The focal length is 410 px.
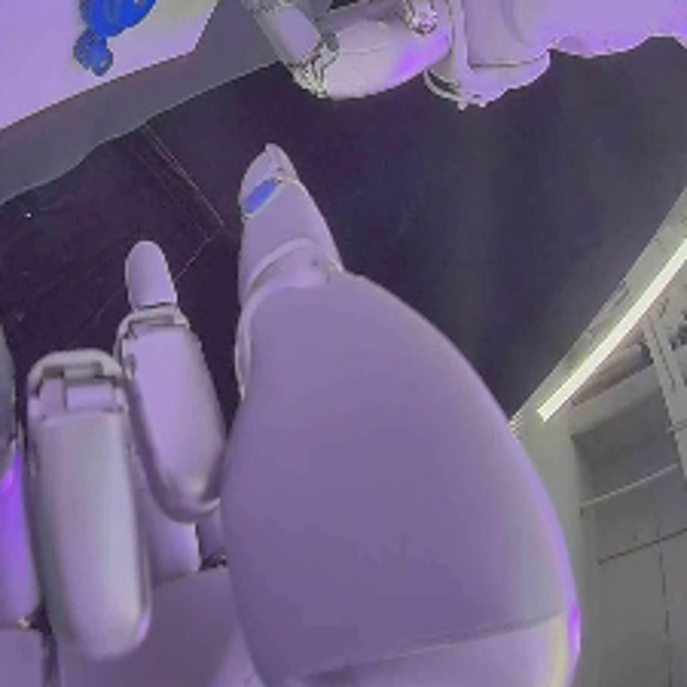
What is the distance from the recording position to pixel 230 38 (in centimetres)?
40.3

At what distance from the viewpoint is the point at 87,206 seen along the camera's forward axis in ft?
2.119

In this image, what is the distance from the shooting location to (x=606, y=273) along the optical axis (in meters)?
0.957

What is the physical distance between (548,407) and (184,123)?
217.6 centimetres

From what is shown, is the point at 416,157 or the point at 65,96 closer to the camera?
the point at 65,96

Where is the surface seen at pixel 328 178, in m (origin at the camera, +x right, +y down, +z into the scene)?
(-0.029, -0.282, 0.862)

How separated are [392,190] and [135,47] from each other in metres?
0.675

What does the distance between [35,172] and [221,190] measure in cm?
64.2

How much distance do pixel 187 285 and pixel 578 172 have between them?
34.64 inches

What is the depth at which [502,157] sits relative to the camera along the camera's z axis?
2.736 feet

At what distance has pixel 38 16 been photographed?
14.8cm

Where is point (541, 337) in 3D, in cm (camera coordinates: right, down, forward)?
(52.8, -0.9, 104.9)

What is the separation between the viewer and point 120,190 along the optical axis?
0.709 meters

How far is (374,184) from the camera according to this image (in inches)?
34.07

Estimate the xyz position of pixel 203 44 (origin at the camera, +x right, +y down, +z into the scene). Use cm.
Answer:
(-13.4, -24.3, 35.7)

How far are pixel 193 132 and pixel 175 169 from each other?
76mm

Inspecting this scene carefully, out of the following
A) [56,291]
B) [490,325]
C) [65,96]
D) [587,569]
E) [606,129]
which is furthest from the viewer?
[587,569]

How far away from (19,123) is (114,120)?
0.118 metres

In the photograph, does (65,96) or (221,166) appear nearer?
(65,96)

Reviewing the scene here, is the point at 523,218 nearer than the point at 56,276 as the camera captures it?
No

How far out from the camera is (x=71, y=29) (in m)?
0.178

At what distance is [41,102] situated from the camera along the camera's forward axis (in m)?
0.197

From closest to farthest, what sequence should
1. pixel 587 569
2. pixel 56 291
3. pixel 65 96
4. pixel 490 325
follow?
1. pixel 65 96
2. pixel 56 291
3. pixel 490 325
4. pixel 587 569
